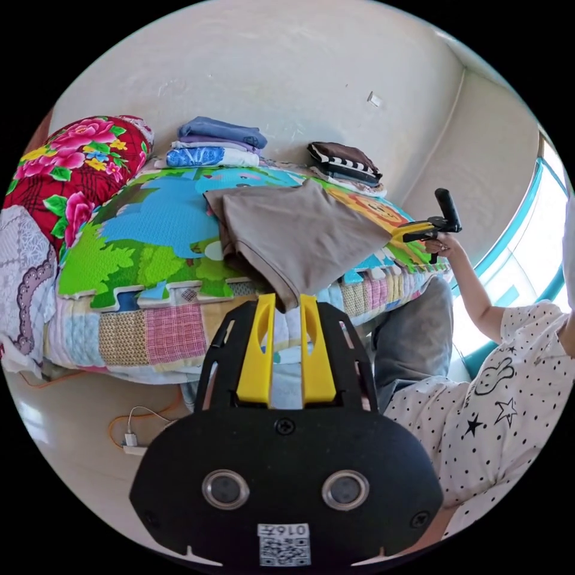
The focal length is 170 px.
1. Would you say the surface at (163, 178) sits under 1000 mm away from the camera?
yes
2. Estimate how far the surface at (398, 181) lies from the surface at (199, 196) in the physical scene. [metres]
2.045 m
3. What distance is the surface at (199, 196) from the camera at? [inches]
14.3 in
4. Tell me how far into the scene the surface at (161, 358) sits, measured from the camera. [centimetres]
17.1 cm
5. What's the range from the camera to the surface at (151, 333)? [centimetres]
17.3 cm
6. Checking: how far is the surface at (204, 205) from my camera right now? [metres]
0.337 m
